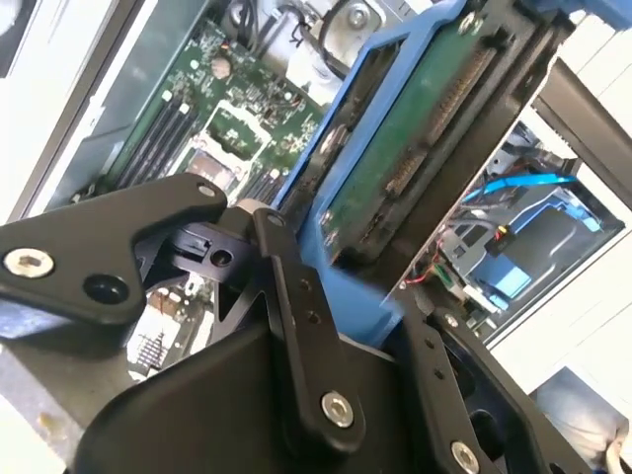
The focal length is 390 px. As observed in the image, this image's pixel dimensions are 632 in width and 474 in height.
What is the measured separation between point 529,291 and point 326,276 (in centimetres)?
34.0

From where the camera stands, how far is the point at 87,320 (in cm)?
6.2

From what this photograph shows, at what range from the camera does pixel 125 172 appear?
1.495 feet

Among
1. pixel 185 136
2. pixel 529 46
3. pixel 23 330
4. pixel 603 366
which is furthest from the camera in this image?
pixel 603 366

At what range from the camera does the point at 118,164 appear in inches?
17.82

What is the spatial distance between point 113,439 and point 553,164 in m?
0.34

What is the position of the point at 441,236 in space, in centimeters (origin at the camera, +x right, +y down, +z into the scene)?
(14.0, 0.2, 42.9)

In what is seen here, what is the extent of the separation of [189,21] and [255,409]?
408 mm

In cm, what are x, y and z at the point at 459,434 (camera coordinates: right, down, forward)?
(2.8, 3.9, 7.6)

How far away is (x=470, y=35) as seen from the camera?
10.6cm

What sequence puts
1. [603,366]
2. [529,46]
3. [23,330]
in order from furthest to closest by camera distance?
[603,366] → [529,46] → [23,330]

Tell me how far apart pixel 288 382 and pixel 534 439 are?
5.9 centimetres

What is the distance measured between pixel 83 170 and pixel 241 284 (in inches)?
13.97

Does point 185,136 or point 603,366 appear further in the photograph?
point 603,366

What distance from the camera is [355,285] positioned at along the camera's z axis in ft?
0.36

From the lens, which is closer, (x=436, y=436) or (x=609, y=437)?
(x=436, y=436)

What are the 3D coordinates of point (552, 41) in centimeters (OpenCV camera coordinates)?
(6.1, -4.9, 9.9)

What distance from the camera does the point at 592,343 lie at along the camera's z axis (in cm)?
62.8

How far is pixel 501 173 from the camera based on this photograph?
14.96 inches

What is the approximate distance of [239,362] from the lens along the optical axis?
0.07 metres

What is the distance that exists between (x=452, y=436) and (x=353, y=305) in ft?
0.14

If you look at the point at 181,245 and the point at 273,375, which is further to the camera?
the point at 181,245

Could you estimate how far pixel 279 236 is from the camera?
4.35 inches
